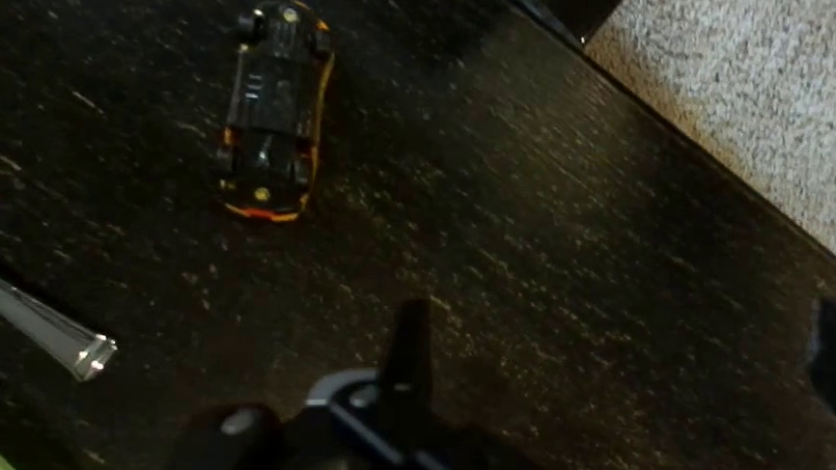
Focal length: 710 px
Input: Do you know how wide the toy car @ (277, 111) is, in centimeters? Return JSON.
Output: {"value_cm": 3.0}
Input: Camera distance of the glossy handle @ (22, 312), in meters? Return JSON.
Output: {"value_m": 0.241}
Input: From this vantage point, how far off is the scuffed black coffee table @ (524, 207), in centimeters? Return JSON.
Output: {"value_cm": 27.1}
